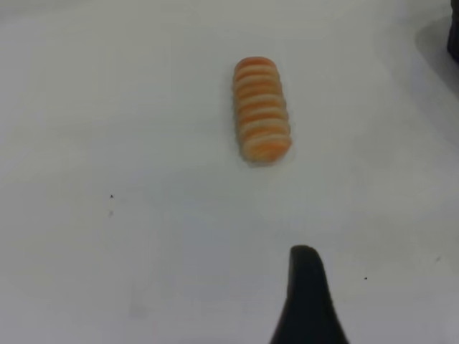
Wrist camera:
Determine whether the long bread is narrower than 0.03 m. no
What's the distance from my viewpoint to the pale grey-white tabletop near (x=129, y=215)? 0.499 m
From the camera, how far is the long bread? 0.523 m
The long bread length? 0.141 m
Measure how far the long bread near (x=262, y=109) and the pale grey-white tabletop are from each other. 0.198 m
